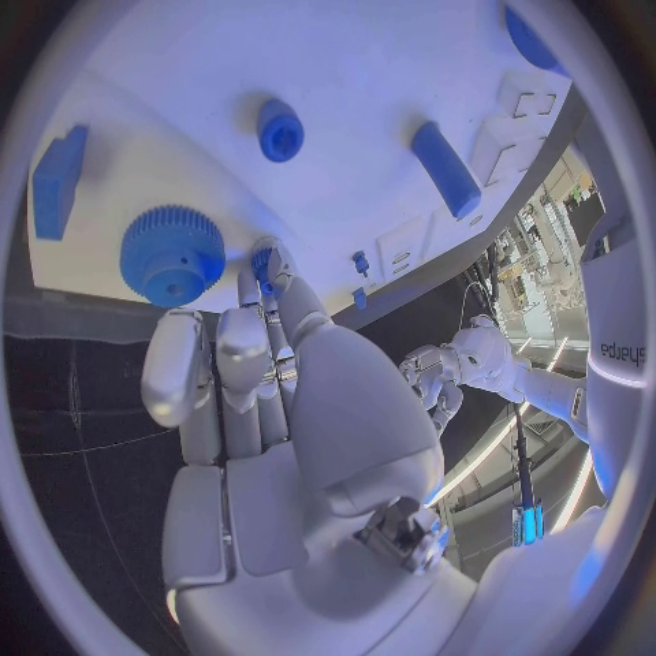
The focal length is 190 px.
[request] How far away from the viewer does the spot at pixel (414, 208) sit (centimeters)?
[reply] 14.0
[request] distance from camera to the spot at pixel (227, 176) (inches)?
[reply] 2.6
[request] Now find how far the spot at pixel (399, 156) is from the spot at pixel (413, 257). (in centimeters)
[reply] 17.3
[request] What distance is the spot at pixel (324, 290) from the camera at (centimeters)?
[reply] 23.5
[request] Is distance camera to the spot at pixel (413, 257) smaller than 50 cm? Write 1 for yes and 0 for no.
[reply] 1
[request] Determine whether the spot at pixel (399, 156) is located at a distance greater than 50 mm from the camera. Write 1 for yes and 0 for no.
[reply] 1
